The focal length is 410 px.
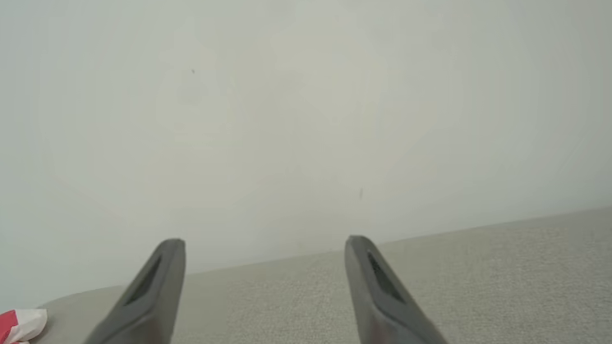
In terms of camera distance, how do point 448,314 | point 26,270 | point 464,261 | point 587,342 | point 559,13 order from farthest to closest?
point 26,270, point 559,13, point 464,261, point 448,314, point 587,342

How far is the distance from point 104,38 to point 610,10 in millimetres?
642

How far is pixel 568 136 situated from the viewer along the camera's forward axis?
0.514m

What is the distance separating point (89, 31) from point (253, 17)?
0.264 m

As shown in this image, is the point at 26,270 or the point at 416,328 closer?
the point at 416,328

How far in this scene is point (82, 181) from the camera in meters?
0.711

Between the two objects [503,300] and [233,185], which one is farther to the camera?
[233,185]

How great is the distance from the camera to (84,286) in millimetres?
801

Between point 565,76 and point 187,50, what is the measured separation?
479 millimetres

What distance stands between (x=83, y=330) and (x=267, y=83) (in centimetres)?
39.9

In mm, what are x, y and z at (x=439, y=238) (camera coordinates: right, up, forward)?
(134, -67, 409)

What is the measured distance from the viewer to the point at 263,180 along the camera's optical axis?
2.055 feet

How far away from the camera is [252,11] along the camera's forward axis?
1.830 feet

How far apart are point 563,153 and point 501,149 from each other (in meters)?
0.072

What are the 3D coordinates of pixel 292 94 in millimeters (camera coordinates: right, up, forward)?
(-19, 105, 577)

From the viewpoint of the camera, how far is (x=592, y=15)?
1.559 feet

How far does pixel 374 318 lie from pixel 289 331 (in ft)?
0.857

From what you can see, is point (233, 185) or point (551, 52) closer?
point (551, 52)

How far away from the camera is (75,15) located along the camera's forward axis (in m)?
0.618

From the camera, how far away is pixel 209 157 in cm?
63.6

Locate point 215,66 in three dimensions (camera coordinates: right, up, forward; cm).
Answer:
(-12.9, 14.6, 59.1)

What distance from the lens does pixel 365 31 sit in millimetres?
534

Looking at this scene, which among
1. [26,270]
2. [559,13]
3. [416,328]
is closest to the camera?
[416,328]
